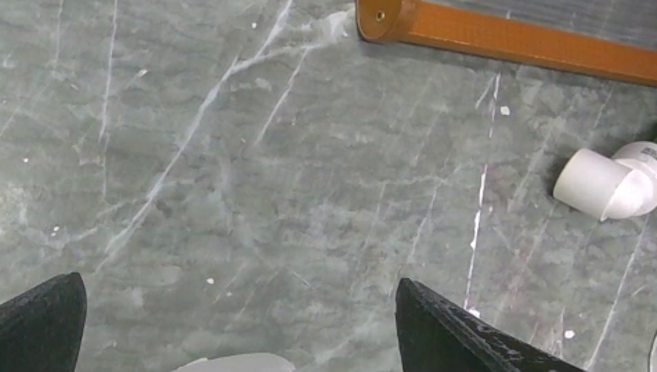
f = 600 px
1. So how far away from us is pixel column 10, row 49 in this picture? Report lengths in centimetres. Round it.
24
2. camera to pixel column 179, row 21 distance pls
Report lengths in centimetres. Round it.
28
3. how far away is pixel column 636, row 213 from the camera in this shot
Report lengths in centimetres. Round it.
36
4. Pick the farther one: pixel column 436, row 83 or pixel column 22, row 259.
pixel column 436, row 83
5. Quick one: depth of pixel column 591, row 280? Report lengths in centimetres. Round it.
39
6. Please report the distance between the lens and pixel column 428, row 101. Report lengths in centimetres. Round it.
35
